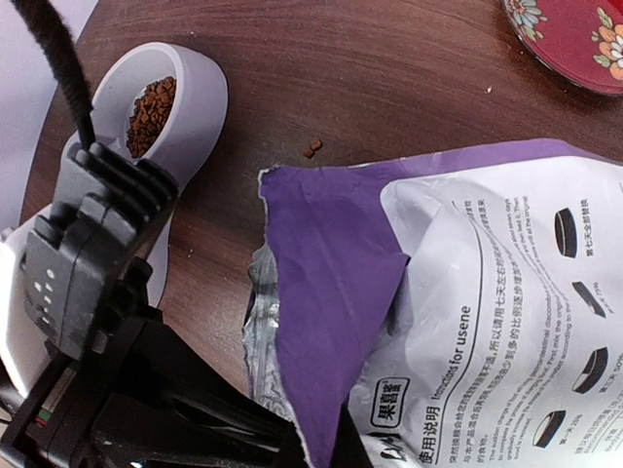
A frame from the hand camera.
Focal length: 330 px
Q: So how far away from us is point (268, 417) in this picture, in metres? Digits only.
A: 0.117
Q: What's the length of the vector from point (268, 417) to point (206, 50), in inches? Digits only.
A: 13.2
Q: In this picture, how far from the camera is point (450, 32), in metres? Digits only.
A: 0.234
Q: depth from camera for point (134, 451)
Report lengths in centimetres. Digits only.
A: 8.0
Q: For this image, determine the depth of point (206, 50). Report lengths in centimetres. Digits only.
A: 29.9
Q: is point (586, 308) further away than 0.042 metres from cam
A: yes
